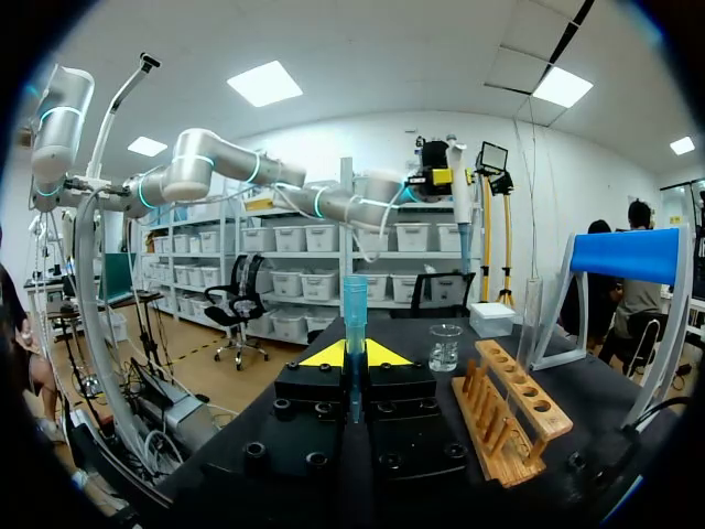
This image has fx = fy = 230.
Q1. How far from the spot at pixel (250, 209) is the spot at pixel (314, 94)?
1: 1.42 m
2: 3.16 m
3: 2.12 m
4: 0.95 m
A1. 1

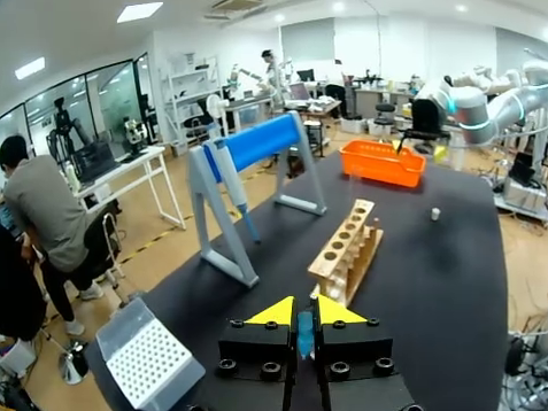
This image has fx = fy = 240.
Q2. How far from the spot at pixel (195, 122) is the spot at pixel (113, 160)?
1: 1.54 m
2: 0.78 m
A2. 1

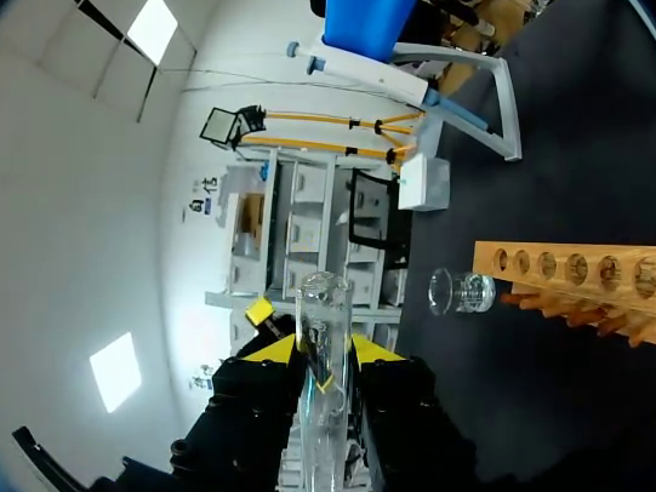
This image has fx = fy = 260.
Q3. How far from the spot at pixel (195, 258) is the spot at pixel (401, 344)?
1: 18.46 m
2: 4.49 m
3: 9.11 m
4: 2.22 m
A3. 4

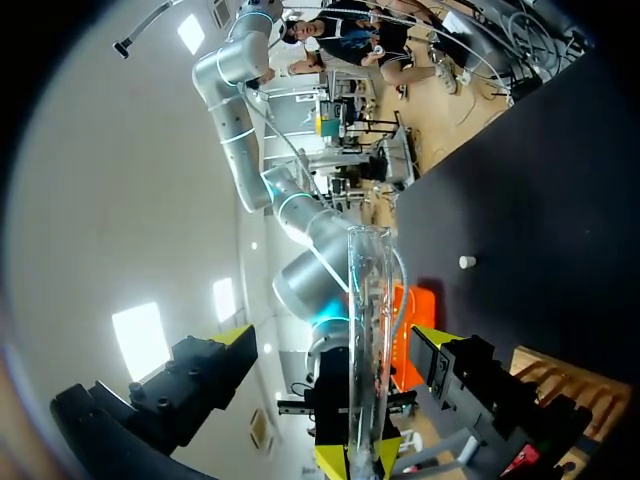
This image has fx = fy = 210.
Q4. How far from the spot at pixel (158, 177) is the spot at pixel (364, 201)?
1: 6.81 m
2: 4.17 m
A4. 2

